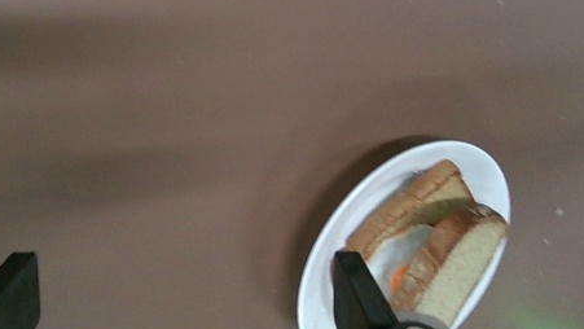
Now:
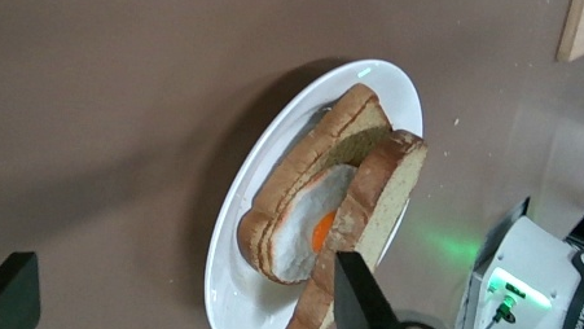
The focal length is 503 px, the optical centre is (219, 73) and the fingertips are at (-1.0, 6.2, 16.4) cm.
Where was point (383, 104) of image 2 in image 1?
[467, 179]
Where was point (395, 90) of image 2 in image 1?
[481, 170]
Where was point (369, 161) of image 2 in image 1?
[444, 223]
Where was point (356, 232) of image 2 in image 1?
[426, 279]
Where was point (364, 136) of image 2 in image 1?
[447, 204]
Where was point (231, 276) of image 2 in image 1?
[320, 299]
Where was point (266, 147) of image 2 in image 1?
[359, 198]
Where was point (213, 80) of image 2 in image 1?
[323, 141]
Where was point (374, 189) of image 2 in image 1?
[445, 246]
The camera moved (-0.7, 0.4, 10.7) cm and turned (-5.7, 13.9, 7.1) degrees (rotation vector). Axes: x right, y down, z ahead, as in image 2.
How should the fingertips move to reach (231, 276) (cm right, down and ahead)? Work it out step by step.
In image 1: (320, 299)
Lens distortion: small
Without the rotation = (320, 299) rotated by (5.7, -13.9, -7.1) degrees = (218, 231)
Shift in y = 231 - 276 = -45 px
Pixels from centre = 231 - 73 = 158 px
Depth = (focal length · move down - pixels from centre · move ahead) / shift = (503 · 0.4 - 158 · 10.7) / (-45) = (201.2 - 1690.6) / (-45) = -1489.4 / (-45) = 33.1 cm
Right of the camera = (x - centre x) · depth / focal length = (231 - 219) · 33.1 / 503 = 0.8 cm
Down from the camera = (y - centre y) · depth / focal length = (276 - 73) · 33.1 / 503 = 13.4 cm
Offset = (right, down, depth) - fingertips = (0.8, 13.4, 33.1) - (-1.0, 6.2, 16.4) = (1.8, 7.2, 16.7) cm
If I closed now, would that point be between the fingertips? no
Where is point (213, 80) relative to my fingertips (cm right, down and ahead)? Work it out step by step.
In image 1: (323, 141)
Lens distortion: small
Without the rotation = (323, 141) rotated by (5.7, -13.9, -7.1) degrees = (204, 84)
Shift in x = 204 - 213 = -9 px, too small to triangulate
Depth ≈ 28.4 cm
Right of the camera = (x - centre x) · depth / focal length = (213 - 219) · 28.4 / 503 = -0.3 cm
Down from the camera = (y - centre y) · depth / focal length = (80 - 73) · 28.4 / 503 = 0.4 cm
Offset = (right, down, depth) - fingertips = (-0.3, 0.4, 28.4) - (-1.0, 6.2, 16.4) = (0.7, -5.8, 12.0) cm
If I closed now, would that point be between the fingertips? no
